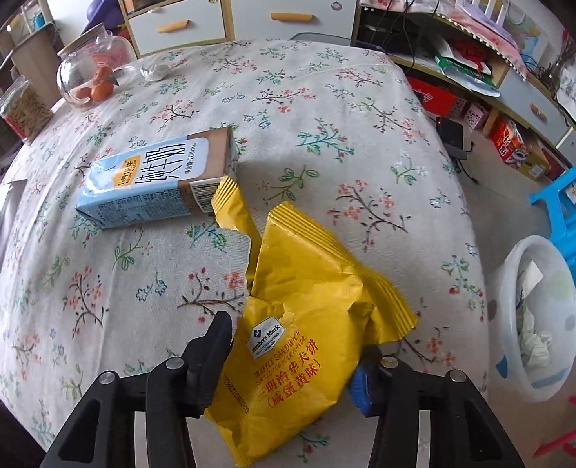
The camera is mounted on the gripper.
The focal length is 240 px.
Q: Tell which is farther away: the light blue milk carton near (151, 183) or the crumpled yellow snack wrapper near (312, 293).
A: light blue milk carton
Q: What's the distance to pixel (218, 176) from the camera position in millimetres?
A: 127
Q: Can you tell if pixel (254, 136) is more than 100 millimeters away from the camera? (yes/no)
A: yes
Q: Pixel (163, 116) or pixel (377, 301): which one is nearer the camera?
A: pixel (377, 301)
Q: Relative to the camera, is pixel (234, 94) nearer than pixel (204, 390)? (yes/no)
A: no
